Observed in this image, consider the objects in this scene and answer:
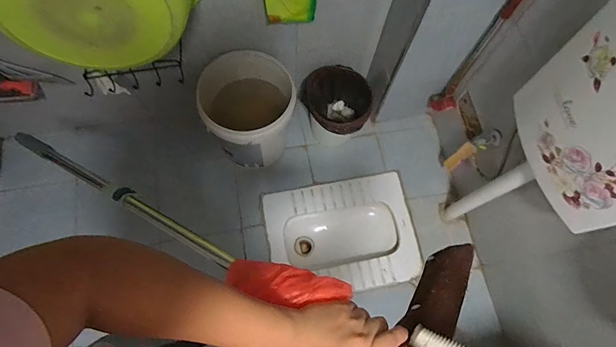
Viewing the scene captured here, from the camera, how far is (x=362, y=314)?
38.1cm

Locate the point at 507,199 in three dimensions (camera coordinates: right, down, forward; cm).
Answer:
(64.3, 8.3, 116.6)

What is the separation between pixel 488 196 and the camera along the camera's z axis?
3.700 ft

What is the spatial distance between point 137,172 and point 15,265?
124.9cm

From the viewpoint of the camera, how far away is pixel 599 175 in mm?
697

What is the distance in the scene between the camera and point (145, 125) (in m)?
1.350

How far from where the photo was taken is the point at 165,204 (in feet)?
4.621

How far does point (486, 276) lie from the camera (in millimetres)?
1350

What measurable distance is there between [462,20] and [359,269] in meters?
0.897

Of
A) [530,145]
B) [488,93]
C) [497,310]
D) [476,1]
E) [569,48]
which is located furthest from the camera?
[497,310]

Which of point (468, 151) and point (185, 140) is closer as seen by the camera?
point (468, 151)

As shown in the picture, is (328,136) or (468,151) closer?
(468,151)

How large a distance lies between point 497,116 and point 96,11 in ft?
3.618

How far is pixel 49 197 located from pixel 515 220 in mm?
1621

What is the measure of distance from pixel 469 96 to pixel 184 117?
1.059m

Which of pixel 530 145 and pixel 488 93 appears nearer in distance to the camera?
pixel 530 145

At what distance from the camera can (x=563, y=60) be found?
0.750 m

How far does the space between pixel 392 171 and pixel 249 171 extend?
57.6 centimetres

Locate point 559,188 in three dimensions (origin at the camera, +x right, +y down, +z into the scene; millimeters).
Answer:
(561, 34, 807)

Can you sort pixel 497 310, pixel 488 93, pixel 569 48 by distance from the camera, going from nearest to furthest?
1. pixel 569 48
2. pixel 488 93
3. pixel 497 310

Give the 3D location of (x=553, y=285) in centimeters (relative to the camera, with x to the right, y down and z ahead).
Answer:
(71.9, 33.0, 106.2)

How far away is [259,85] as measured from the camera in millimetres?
1407

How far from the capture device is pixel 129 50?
88.7 centimetres
